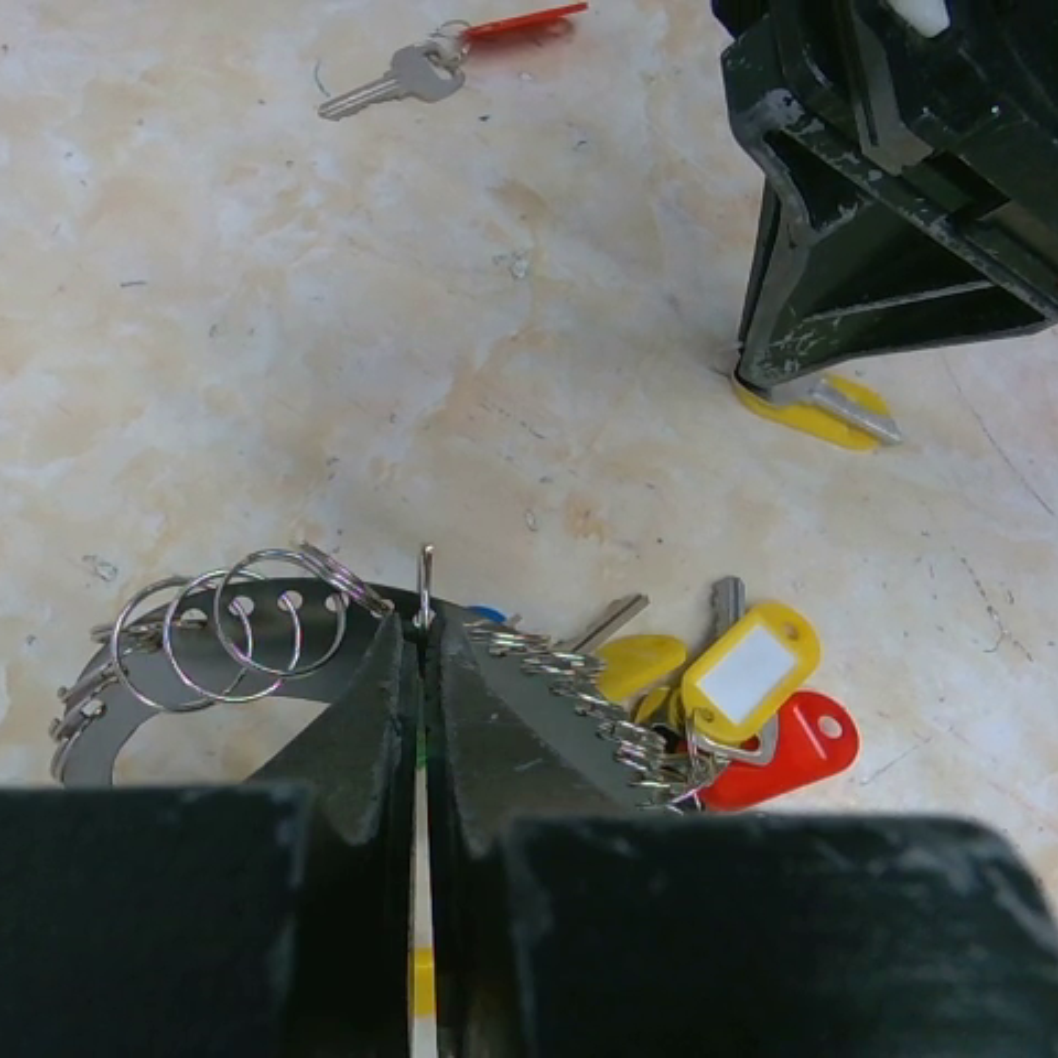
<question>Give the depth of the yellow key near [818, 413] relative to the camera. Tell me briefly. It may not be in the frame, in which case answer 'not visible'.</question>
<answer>Looks like 0.257 m.</answer>
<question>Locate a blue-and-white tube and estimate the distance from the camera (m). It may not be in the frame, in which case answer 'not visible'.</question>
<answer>not visible</answer>
